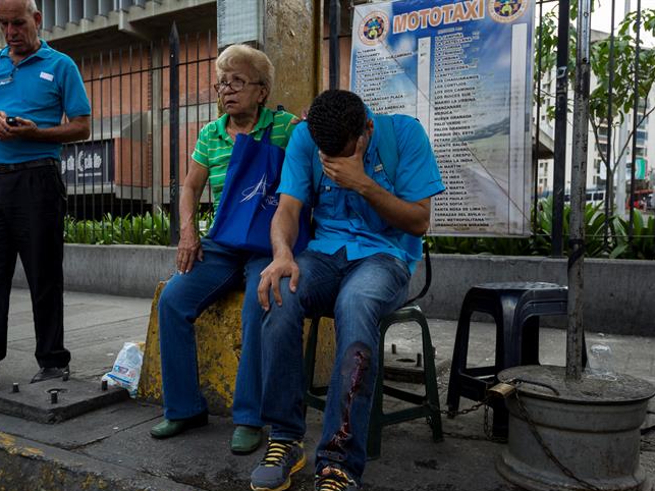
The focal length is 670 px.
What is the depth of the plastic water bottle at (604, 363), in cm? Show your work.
Opposite edges: (598, 343), (604, 378)
Real size ≈ 22.1 cm
Size in pixels = √((604 - 598)² + (378 - 343)²) = 36 px
Distance from the camera = focal length · real size / size in pixels = 670 · 22.1 / 36 = 411.3 cm
